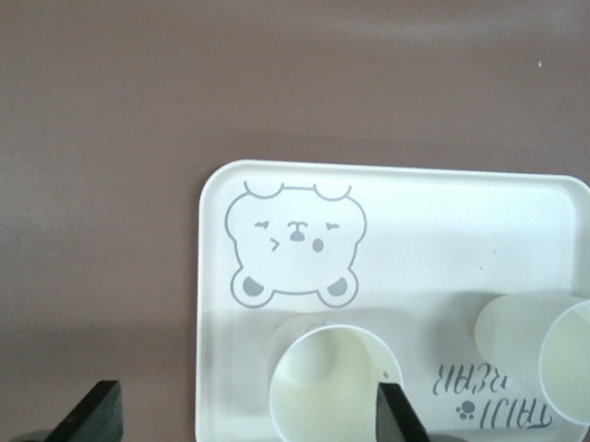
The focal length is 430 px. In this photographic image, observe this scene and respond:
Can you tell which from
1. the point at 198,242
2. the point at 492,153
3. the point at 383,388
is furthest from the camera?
the point at 492,153

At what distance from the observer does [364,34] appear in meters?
0.328

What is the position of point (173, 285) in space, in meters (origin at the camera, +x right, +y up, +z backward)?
(-0.085, -0.045, -0.299)

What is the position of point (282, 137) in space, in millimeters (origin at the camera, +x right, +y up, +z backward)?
(-10, 59, -315)

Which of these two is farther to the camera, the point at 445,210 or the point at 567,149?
the point at 567,149

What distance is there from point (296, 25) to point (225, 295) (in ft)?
0.659

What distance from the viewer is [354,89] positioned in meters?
0.325

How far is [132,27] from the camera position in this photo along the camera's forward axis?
11.76 inches

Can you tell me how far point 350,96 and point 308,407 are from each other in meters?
0.230

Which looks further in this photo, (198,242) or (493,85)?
(493,85)

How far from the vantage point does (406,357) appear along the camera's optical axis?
326 millimetres

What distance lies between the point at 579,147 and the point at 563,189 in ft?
0.124

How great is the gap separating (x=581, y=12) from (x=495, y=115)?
4.34 inches

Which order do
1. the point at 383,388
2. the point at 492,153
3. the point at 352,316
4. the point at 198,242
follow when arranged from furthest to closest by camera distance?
the point at 492,153 → the point at 352,316 → the point at 198,242 → the point at 383,388

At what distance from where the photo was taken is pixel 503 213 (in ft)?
1.120

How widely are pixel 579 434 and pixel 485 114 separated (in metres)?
0.267

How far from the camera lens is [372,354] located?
0.988 ft

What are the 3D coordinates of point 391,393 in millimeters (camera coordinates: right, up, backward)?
(31, -56, -138)

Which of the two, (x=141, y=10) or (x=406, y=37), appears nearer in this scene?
(x=141, y=10)

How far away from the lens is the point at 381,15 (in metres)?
0.331

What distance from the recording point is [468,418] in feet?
1.098

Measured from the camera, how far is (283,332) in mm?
303

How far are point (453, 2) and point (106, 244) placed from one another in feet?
1.027
